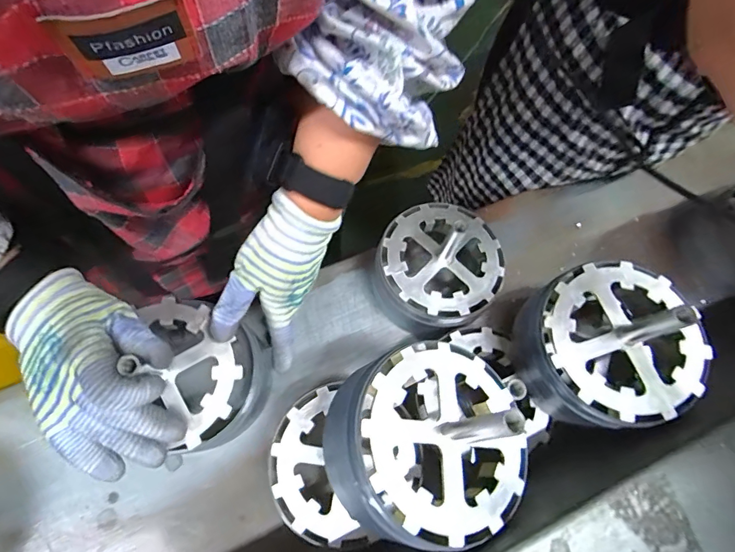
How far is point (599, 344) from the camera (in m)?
0.268
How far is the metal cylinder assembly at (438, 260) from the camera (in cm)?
45.3
